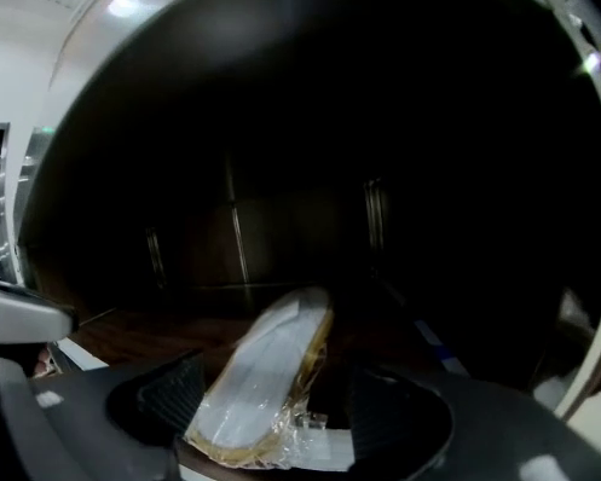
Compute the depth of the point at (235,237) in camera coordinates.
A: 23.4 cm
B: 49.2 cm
B
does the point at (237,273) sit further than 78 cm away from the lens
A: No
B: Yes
A
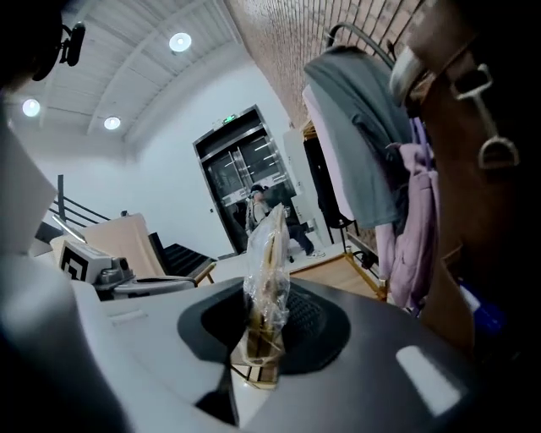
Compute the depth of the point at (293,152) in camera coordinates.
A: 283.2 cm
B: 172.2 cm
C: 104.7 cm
B
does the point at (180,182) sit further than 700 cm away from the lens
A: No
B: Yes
A
